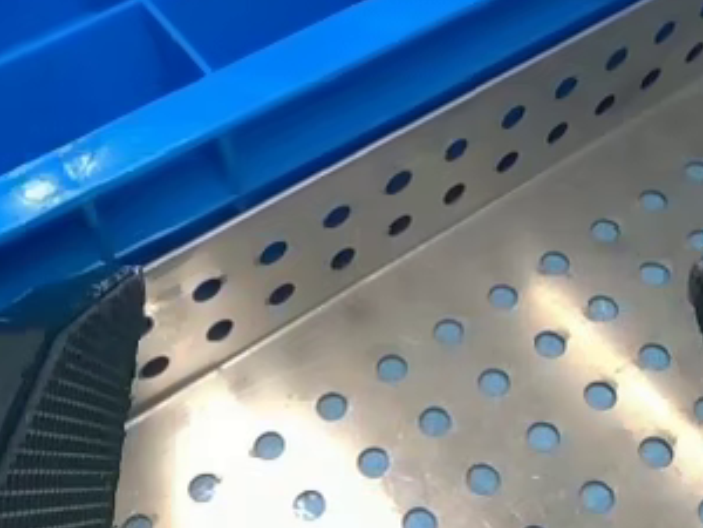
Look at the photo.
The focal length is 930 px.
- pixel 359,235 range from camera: 0.211 m
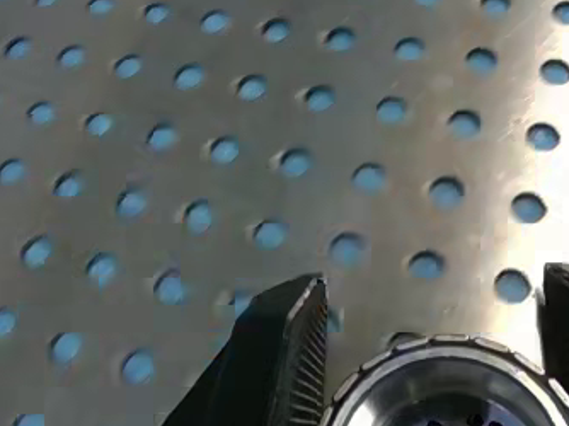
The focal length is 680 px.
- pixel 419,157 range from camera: 0.131 m
